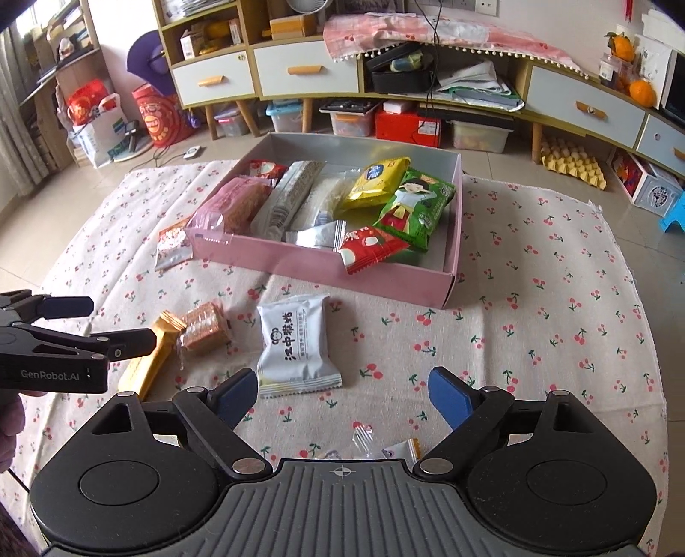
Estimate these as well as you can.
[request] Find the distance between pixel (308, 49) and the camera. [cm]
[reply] Around 80.8 cm.
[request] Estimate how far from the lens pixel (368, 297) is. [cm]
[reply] Around 27.4 cm.
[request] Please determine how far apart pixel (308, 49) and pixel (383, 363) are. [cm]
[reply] Around 103.1 cm.
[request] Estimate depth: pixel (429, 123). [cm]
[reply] Around 93.9 cm.
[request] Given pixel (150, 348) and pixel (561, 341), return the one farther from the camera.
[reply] Pixel (561, 341).
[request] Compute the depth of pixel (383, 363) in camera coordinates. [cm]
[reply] Around 23.8 cm.
